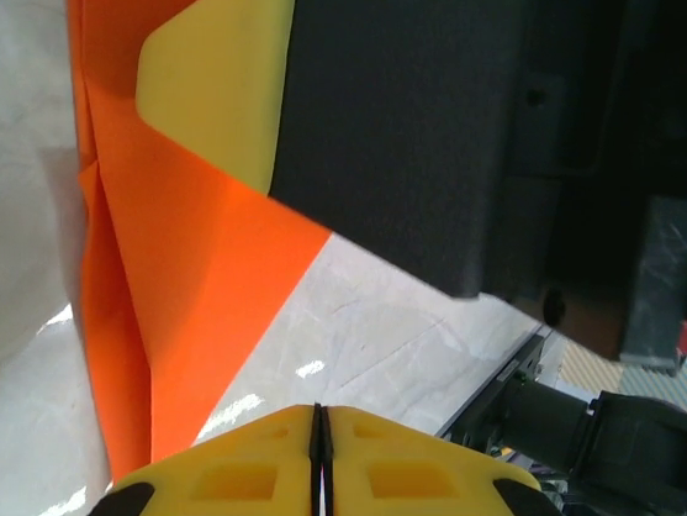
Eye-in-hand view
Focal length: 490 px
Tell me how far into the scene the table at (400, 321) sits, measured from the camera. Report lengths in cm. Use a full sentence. The camera sees the table at (400, 321) at a depth of 23.3 centimetres.
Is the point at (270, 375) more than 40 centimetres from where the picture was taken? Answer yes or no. No.
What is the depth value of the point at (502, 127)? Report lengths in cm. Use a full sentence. The point at (502, 127) appears at a camera distance of 6.8 centimetres.
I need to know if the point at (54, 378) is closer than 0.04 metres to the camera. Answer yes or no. No.
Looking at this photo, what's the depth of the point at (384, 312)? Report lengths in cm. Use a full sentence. The range from the camera to the point at (384, 312) is 21.6 centimetres.
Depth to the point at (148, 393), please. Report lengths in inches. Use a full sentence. The point at (148, 393) has a depth from the camera of 4.7 inches.
